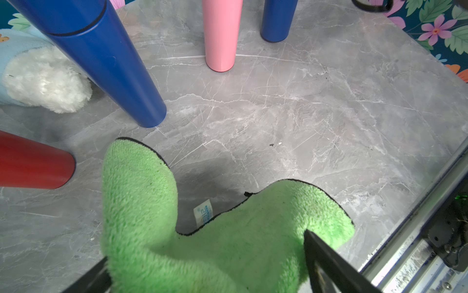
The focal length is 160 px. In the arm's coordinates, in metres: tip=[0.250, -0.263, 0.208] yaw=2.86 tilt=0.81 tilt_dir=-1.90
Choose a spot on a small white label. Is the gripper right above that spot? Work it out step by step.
Small white label: at (203, 213)
Spot straight below the gripper: (221, 219)
Gap right in the image ≈ -0.031 m
Gap up in the image ≈ 0.010 m
Image right, in the arm's axes = (cos(yaw), sin(yaw)) = (cos(2.86), sin(2.86)) = (-0.961, 0.278)
Image up, in the arm's axes = (-sin(yaw), cos(yaw)) = (-0.278, -0.961)
Move = gap right × image right + gap up × image up = -0.031 × (-0.961, 0.278) + 0.010 × (-0.278, -0.961) = (0.027, -0.018) m
Target = tip + move = (0.250, -0.263) + (0.027, -0.018) = (0.277, -0.281) m
Length of the move = √(0.027² + (-0.018)²) = 0.032 m
Lined up (within 0.02 m)? 0.032 ≥ 0.02, so no
